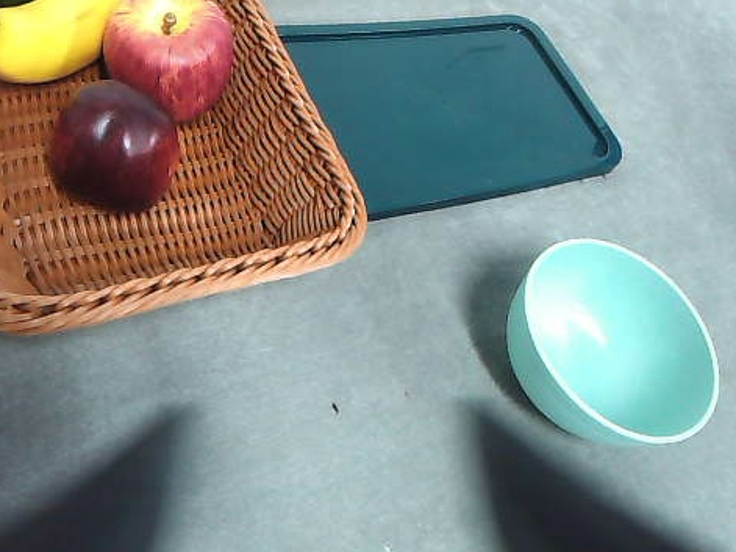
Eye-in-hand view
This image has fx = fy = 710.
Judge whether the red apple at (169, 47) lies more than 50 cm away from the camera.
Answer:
No.
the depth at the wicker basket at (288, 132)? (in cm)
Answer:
39.2
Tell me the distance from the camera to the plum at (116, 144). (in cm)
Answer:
32.5
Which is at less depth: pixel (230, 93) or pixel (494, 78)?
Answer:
pixel (230, 93)
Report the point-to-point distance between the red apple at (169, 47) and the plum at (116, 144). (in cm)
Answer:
6.6
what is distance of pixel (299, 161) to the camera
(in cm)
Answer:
38.6
